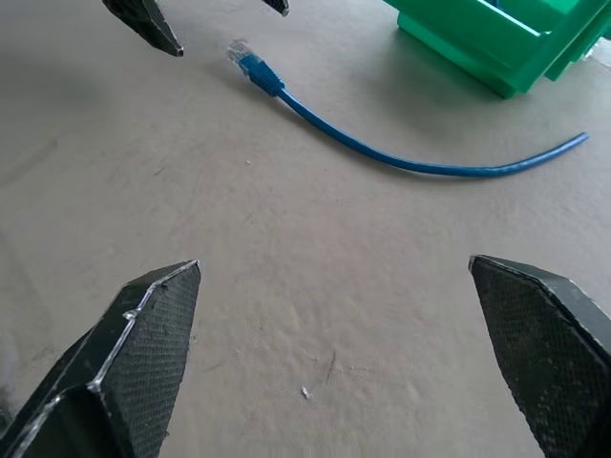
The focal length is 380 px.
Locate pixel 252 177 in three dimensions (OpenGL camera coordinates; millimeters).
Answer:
(-23, 24, -184)

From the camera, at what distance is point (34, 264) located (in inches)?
5.71

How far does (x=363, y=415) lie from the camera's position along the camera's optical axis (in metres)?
0.13

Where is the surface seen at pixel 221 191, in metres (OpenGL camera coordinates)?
(-0.037, 0.017, -0.177)

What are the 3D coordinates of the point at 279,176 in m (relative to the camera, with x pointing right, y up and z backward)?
(-0.010, 0.025, -0.186)

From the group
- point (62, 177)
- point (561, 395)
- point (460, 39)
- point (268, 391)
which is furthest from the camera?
point (460, 39)

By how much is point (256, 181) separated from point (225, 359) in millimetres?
85

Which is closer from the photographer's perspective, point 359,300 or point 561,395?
point 561,395

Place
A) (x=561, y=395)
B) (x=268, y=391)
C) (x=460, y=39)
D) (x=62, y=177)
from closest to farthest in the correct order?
(x=561, y=395) < (x=268, y=391) < (x=62, y=177) < (x=460, y=39)

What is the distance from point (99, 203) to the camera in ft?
0.54

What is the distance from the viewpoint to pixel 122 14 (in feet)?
0.66

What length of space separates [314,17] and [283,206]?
0.557 feet

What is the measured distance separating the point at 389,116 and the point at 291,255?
11.0 cm

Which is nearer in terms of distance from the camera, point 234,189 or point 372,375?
point 372,375

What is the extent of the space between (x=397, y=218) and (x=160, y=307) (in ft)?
0.42

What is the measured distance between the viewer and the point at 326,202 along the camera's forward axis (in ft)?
0.59

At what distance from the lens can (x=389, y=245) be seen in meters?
0.17

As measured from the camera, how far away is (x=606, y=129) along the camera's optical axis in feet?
0.75

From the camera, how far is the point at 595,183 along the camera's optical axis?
0.659 feet

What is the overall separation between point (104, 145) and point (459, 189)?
17.9 centimetres

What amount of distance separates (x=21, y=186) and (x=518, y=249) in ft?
0.74

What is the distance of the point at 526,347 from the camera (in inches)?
3.00

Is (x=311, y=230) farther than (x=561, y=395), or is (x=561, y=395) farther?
(x=311, y=230)
